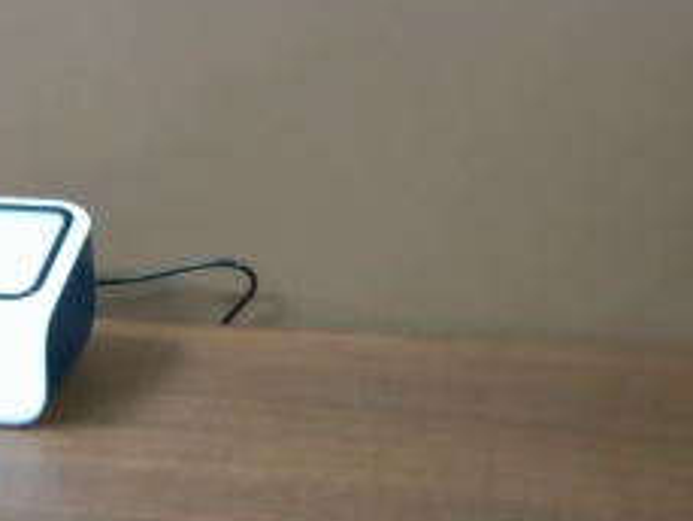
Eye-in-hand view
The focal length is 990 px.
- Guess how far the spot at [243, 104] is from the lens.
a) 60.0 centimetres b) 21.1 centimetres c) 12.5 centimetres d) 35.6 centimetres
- a) 60.0 centimetres
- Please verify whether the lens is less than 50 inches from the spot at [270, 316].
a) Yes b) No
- a) Yes
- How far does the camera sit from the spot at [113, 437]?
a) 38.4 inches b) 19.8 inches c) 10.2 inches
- b) 19.8 inches
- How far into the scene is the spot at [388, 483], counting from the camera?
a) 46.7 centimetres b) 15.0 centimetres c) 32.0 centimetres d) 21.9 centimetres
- a) 46.7 centimetres
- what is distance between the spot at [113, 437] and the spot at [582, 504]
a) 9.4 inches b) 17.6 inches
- a) 9.4 inches
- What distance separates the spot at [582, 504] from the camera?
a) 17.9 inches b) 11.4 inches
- a) 17.9 inches
